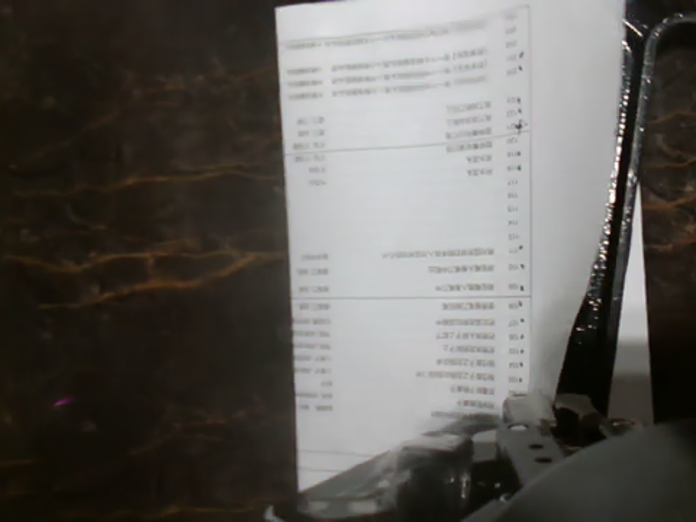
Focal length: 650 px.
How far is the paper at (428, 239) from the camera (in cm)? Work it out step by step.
Actual size ≈ 12.9 cm
Opposite edges: (290, 246), (600, 231)
Size in pixels = √((600 − 290)² + (246 − 231)²) = 310 px
Depth = focal length × actual size / size in pixels = 650 × 12.9 / 310 = 27.0 cm
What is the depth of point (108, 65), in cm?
29.2
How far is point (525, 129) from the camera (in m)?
0.260
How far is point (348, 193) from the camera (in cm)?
27.7
